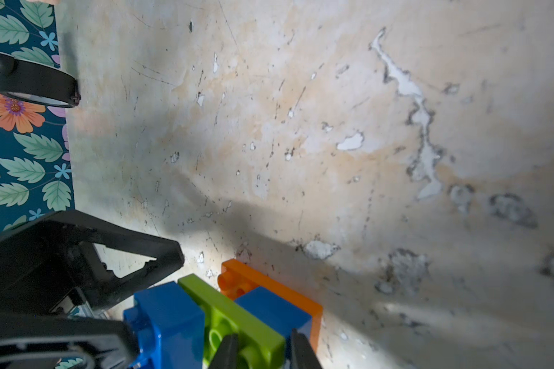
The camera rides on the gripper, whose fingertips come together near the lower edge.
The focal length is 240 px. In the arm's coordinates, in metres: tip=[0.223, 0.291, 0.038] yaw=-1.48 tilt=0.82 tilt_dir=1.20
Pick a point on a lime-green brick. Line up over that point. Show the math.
Lime-green brick: at (229, 319)
Going straight down, the gripper lands at: (258, 348)
Gap right in the picture ~ -0.009 m
Gap up in the picture ~ 0.011 m
Picture right, in the arm's axes = (cos(yaw), sin(yaw)) = (cos(-1.48), sin(-1.48)) = (0.091, -0.996)
Picture up, in the arm's axes = (-sin(yaw), cos(yaw)) = (0.996, 0.091)
Move = gap right * picture right + gap up * picture up = -0.009 * (0.091, -0.996) + 0.011 * (0.996, 0.091) = (0.010, 0.010) m
Goal = tip + move = (0.223, 0.291) + (0.010, 0.010) = (0.233, 0.301) m
Length of the move = sqrt(0.010**2 + 0.010**2) = 0.014 m
Lined up before the move (within 0.02 m)? 0.014 < 0.02, so yes
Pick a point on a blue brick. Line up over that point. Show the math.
Blue brick: at (164, 318)
Going straight down, the gripper lands at: (258, 348)
Gap right in the picture ~ -0.028 m
Gap up in the picture ~ 0.011 m
Picture right, in the arm's axes = (cos(yaw), sin(yaw)) = (cos(-1.48), sin(-1.48)) = (0.091, -0.996)
Picture up, in the arm's axes = (-sin(yaw), cos(yaw)) = (0.996, 0.091)
Move = gap right * picture right + gap up * picture up = -0.028 * (0.091, -0.996) + 0.011 * (0.996, 0.091) = (0.008, 0.029) m
Goal = tip + move = (0.223, 0.291) + (0.008, 0.029) = (0.231, 0.320) m
Length of the move = sqrt(0.008**2 + 0.029**2) = 0.030 m
Lined up before the move (within 0.02 m)? 0.030 >= 0.02, so no
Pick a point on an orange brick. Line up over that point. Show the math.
Orange brick: at (241, 279)
Going straight down, the gripper lands at: (258, 348)
Gap right in the picture ~ -0.031 m
Gap up in the picture ~ 0.012 m
Picture right, in the arm's axes = (cos(yaw), sin(yaw)) = (cos(-1.48), sin(-1.48)) = (0.091, -0.996)
Picture up, in the arm's axes = (-sin(yaw), cos(yaw)) = (0.996, 0.091)
Move = gap right * picture right + gap up * picture up = -0.031 * (0.091, -0.996) + 0.012 * (0.996, 0.091) = (0.009, 0.032) m
Goal = tip + move = (0.223, 0.291) + (0.009, 0.032) = (0.232, 0.323) m
Length of the move = sqrt(0.009**2 + 0.032**2) = 0.033 m
Lined up before the move (within 0.02 m)? 0.033 >= 0.02, so no
